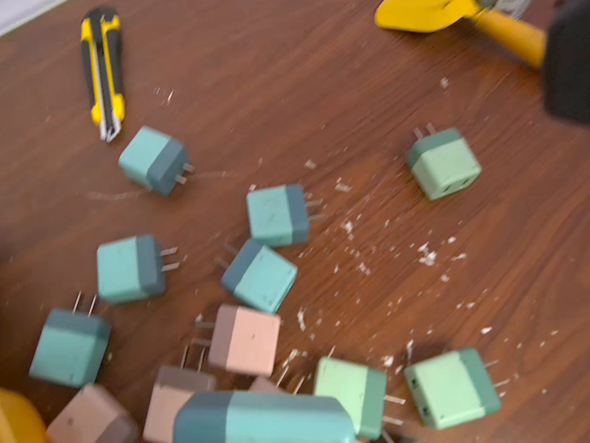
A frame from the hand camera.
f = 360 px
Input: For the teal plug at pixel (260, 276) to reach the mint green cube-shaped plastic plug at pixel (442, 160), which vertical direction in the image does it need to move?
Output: up
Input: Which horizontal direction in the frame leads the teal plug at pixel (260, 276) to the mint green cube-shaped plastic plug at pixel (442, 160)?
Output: right
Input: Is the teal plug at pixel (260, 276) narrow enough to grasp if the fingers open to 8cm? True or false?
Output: true
